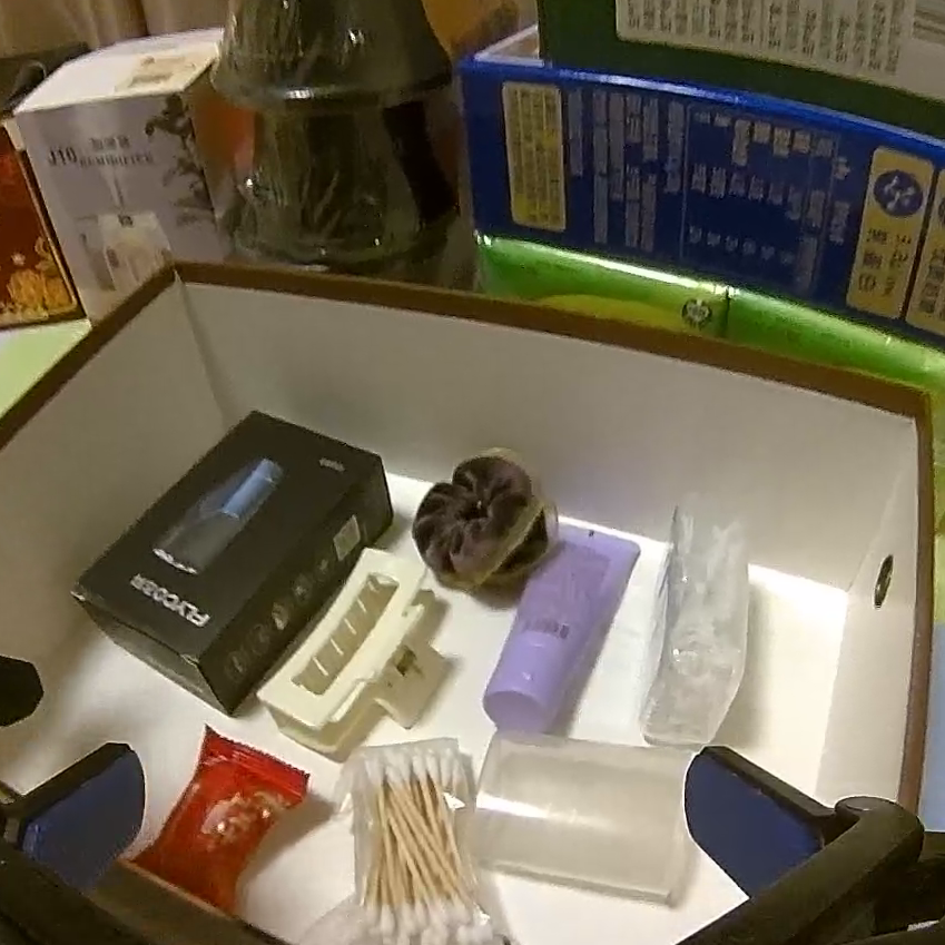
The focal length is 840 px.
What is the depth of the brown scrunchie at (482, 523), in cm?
37.1
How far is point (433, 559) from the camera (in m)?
0.36
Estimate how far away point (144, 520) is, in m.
0.36
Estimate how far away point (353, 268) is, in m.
0.42
